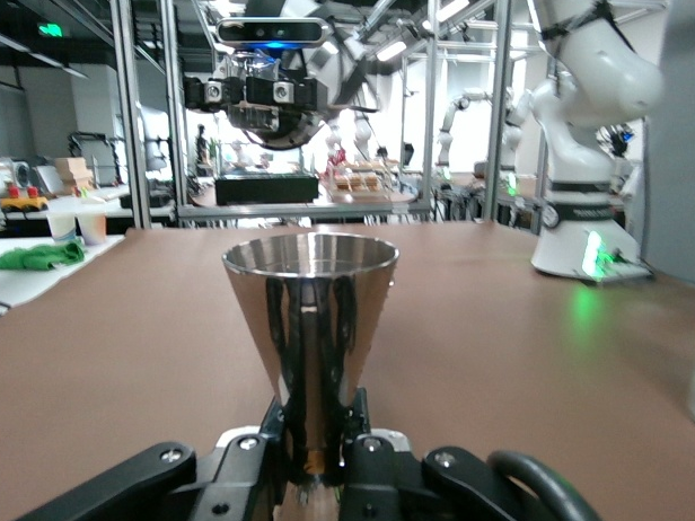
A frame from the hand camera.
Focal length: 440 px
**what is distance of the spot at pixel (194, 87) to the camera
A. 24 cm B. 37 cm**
B

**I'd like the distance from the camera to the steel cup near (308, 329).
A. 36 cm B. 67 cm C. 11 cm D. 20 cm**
C

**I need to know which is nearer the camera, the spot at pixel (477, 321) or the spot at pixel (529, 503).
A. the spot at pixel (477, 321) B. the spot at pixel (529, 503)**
B

